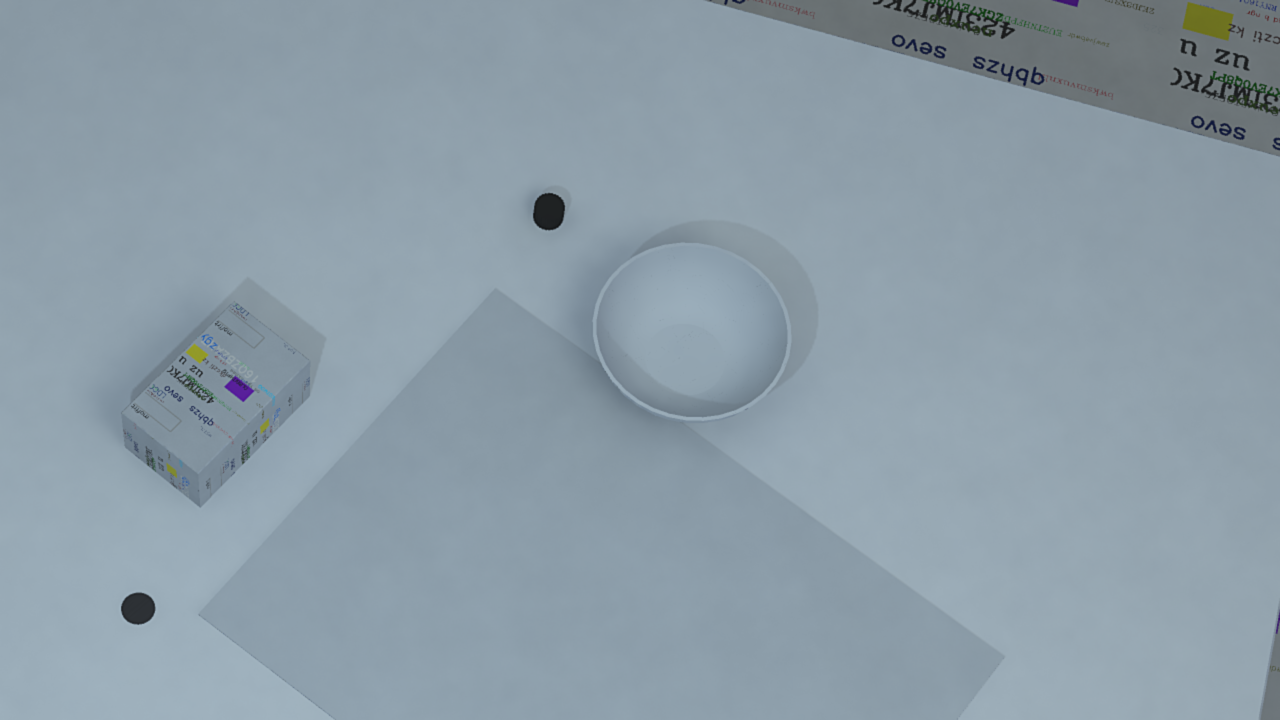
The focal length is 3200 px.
The box seen at 216,404 lies at roughly 2.4 meters from the camera.
Taking depth into account, the cap seen at 549,211 and the coin seen at 138,608 are 0.5 meters apart.
The direct distance between the box seen at 216,404 and the bowl seen at 691,332 works out to 0.4 meters.
As far as I can tell, the point at 641,283 is 2.5 meters from the camera.
Looking through the camera, the point at 246,439 is about 2.4 meters away.
Depth-wise, of the point at 1273,106 and the cap seen at 549,211, the nearer is the cap seen at 549,211.
A string stretched from the point at 439,670 to the point at 604,395 would measure 0.3 meters.
